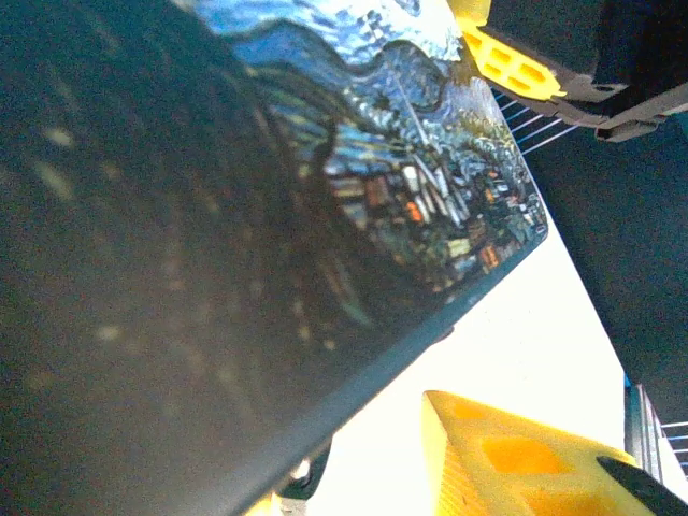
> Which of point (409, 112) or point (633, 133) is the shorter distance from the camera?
point (409, 112)
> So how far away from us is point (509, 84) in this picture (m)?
0.155
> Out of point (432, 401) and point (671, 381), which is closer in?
point (432, 401)
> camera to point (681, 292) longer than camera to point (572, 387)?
yes
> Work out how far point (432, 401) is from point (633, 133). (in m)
0.149
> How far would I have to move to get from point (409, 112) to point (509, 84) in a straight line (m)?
0.109
